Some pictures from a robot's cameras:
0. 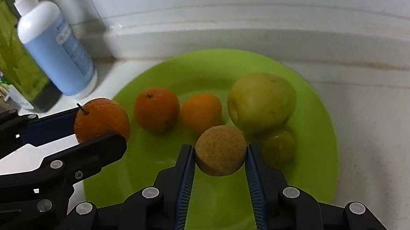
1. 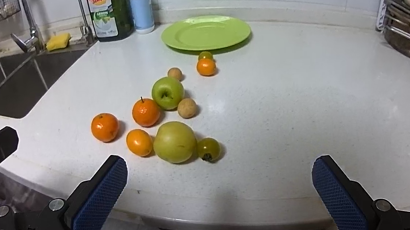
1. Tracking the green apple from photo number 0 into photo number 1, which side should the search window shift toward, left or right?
Left
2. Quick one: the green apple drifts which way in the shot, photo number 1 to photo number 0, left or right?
Right
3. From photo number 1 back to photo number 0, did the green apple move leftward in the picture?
No
